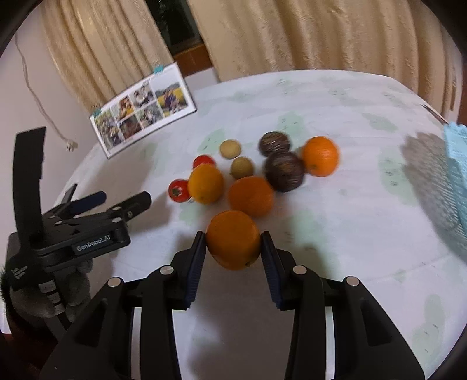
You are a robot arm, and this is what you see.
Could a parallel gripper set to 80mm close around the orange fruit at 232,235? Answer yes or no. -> Yes.
